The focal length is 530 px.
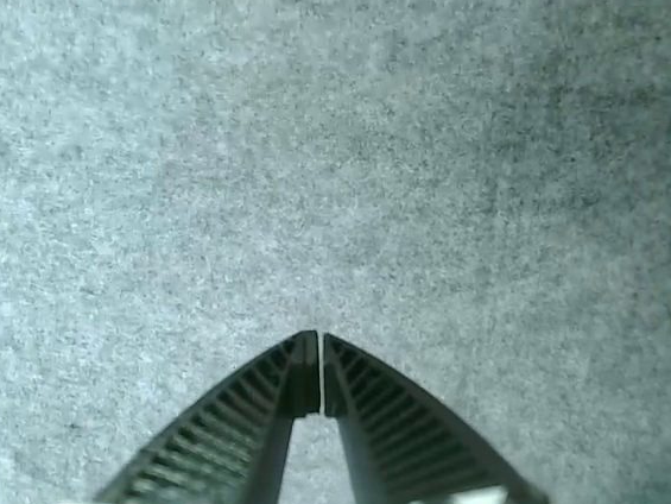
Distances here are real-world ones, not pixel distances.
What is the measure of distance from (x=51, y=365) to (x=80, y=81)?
16.4 centimetres

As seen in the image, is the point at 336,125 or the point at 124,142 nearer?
the point at 336,125

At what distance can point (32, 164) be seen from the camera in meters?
0.31

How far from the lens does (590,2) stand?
0.770ft

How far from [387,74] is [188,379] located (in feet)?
0.64

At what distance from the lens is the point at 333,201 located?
0.27 m

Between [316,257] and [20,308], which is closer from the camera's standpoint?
[316,257]

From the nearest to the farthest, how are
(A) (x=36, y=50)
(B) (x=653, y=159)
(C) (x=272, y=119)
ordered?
1. (B) (x=653, y=159)
2. (C) (x=272, y=119)
3. (A) (x=36, y=50)

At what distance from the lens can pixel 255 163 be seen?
27.8 centimetres

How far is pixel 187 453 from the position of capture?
0.304ft

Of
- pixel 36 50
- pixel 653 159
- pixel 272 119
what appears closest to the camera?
pixel 653 159

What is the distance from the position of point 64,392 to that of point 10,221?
0.10 metres

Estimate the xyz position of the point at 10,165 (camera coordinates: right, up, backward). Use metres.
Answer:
(-0.188, 0.050, -0.315)

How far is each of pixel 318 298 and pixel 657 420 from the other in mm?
168

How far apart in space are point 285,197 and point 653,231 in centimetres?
17.3

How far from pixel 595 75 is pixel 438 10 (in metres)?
0.08

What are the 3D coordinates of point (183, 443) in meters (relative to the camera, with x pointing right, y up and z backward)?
(-0.027, -0.034, -0.095)

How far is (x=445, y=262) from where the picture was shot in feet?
0.85

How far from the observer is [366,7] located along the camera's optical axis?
25.8 cm

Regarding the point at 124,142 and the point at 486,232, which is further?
the point at 124,142

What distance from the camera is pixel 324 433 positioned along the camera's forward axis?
0.28 metres

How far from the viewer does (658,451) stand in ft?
0.80

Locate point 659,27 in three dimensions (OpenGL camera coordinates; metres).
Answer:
(0.140, 0.097, -0.229)
